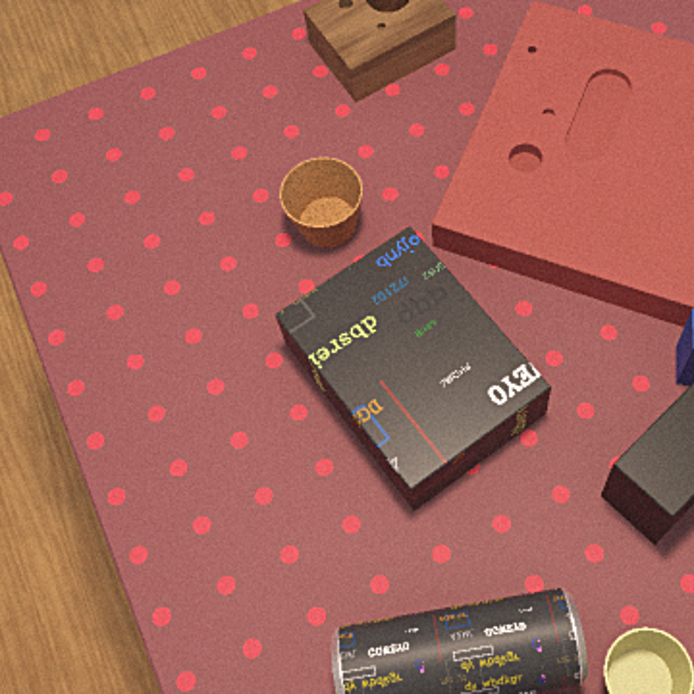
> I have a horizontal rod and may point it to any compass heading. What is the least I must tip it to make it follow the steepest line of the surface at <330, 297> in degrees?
~0°.
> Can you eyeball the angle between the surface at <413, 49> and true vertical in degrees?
~1°.
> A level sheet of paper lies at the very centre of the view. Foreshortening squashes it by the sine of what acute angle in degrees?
~64°.
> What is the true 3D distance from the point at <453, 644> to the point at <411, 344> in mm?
~181 millimeters.
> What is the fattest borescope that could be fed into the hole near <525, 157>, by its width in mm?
~24 millimeters.
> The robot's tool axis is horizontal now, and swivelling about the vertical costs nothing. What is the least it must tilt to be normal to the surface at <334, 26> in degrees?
~89°.
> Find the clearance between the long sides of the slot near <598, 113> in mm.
~31 millimeters.
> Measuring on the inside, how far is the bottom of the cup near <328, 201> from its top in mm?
~35 millimeters.
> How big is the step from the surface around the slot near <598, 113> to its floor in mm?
~6 millimeters.
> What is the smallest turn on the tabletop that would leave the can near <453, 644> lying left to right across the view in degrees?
~7°.
